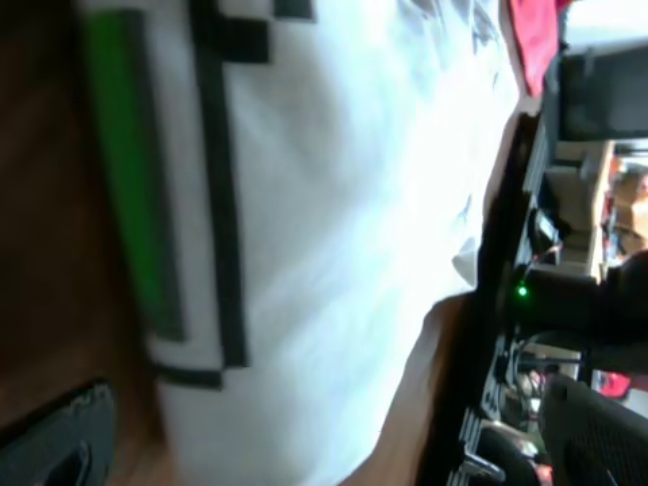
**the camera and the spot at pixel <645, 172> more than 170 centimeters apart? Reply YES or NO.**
YES.

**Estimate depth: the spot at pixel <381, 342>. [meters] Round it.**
Roughly 0.13 meters.

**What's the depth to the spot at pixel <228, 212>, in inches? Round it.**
Roughly 4 inches.

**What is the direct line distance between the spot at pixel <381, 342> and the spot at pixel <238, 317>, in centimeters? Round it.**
Roughly 5 centimeters.

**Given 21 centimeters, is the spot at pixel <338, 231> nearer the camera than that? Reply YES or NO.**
YES.

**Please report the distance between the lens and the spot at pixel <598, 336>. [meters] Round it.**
Roughly 0.33 meters.

